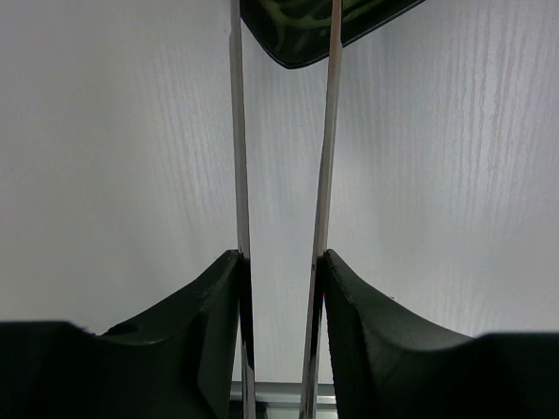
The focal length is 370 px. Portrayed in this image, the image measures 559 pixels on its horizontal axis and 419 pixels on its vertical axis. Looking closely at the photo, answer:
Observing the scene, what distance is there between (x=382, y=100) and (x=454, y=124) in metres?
0.043

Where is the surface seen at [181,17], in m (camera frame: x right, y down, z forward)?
(-0.053, -0.104, 0.199)

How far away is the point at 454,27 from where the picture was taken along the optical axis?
0.612 feet

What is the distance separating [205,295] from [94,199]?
0.195 metres

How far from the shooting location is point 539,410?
29 mm

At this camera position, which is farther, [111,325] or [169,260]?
[111,325]

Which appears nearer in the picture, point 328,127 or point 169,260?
point 328,127

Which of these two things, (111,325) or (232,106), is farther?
(111,325)

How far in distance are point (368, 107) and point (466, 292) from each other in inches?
5.74

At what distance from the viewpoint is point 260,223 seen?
249 mm

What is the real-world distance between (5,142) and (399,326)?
0.911 feet

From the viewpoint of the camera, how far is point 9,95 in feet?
0.756

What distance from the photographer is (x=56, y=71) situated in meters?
0.220

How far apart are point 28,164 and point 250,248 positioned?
0.162 m

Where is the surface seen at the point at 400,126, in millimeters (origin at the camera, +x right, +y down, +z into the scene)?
(69, -47, 211)

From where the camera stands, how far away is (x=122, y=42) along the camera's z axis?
0.684ft

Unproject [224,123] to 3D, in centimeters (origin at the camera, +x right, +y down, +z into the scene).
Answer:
(-3.3, -5.2, 22.2)

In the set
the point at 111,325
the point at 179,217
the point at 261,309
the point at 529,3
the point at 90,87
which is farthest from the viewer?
the point at 111,325

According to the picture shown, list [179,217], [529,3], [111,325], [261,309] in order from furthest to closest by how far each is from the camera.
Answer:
[111,325] → [261,309] → [179,217] → [529,3]

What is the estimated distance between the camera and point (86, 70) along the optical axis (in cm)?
21.8

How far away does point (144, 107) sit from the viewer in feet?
0.734

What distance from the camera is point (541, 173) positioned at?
0.213 m

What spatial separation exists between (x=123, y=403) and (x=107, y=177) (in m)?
0.226
